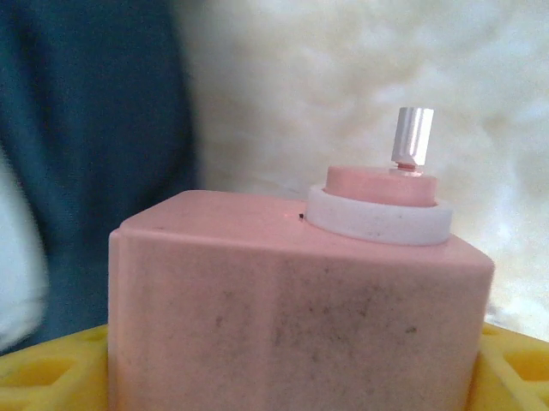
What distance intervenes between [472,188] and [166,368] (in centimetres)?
16.1

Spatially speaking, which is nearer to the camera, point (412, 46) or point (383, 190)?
point (383, 190)

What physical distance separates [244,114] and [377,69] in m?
0.07

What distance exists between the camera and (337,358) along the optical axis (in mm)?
61

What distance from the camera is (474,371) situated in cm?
6.8

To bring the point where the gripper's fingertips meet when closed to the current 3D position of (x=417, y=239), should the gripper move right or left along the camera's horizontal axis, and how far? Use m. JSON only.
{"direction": "right", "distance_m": 0.027}

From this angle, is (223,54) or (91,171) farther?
(223,54)

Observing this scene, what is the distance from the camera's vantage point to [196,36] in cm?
18.5

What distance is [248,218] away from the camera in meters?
0.08

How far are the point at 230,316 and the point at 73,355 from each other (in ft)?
0.12

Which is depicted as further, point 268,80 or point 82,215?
point 268,80

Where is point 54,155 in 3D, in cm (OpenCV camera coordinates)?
(-8.1, -2.0, 12.3)

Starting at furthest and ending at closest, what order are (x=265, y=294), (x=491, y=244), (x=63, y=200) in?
(x=491, y=244) > (x=63, y=200) > (x=265, y=294)

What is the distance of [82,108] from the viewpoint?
0.408ft

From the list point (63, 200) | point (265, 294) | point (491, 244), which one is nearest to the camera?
point (265, 294)

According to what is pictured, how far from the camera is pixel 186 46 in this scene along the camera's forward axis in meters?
0.19

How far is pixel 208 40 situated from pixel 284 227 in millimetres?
153

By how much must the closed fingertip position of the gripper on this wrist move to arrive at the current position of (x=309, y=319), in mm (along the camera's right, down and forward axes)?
(5, -16, -34)

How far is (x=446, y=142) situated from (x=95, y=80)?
6.24 inches

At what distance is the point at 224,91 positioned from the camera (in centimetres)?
18.3

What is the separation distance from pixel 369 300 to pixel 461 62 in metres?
0.16

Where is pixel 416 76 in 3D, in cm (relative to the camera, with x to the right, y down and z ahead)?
(7.1, -6.6, 16.7)

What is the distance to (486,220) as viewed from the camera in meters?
0.16

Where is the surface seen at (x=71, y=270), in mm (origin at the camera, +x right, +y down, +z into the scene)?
(-80, 24, 132)

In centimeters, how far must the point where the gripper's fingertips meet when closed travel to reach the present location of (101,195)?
8.9

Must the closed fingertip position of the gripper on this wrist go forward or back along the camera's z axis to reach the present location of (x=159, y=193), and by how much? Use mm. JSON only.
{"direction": "forward", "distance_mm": 59}

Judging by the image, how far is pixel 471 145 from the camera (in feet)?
0.54
